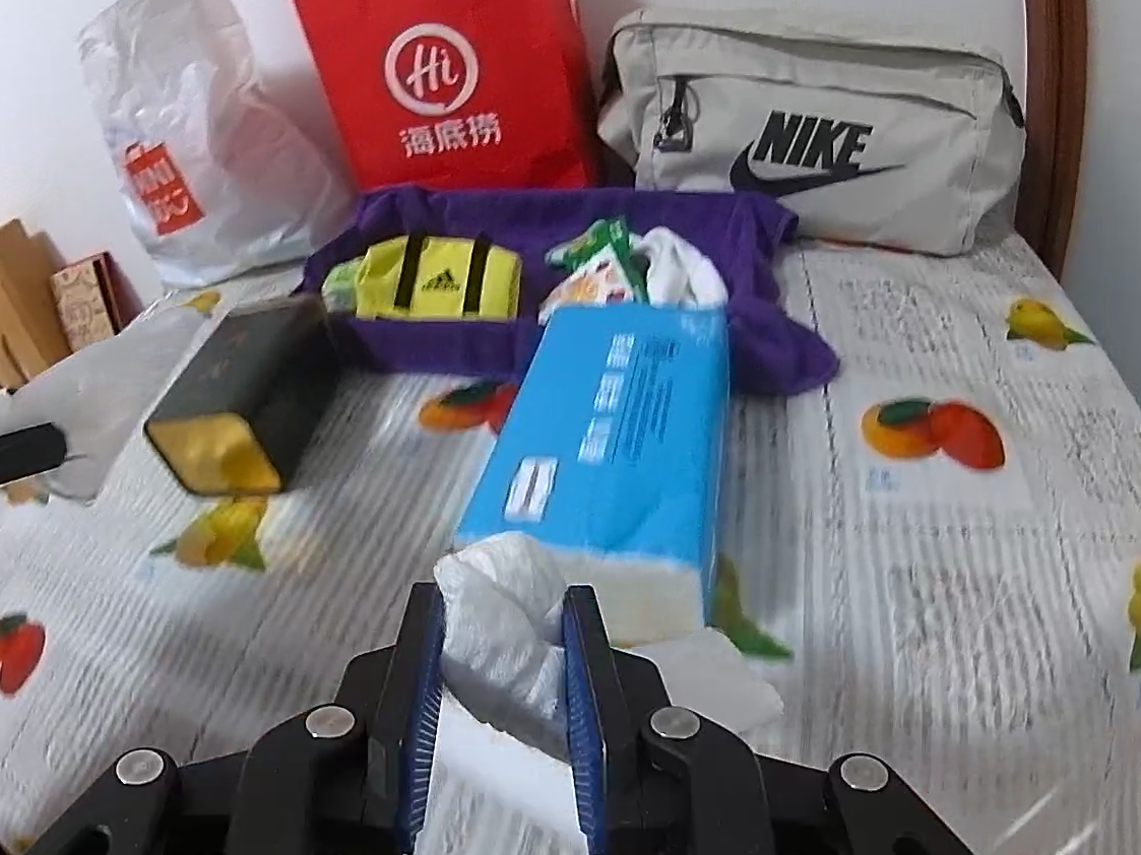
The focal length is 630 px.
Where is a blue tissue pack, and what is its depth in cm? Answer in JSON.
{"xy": [605, 461], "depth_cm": 22.2}
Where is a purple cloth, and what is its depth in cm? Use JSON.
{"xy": [741, 232], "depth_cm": 40.0}
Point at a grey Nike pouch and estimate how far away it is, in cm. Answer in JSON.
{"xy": [887, 135], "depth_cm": 36.0}
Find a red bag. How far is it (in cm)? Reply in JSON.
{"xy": [447, 49], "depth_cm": 45.3}
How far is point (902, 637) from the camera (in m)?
0.198
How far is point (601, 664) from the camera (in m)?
0.087
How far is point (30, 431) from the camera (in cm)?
19.5
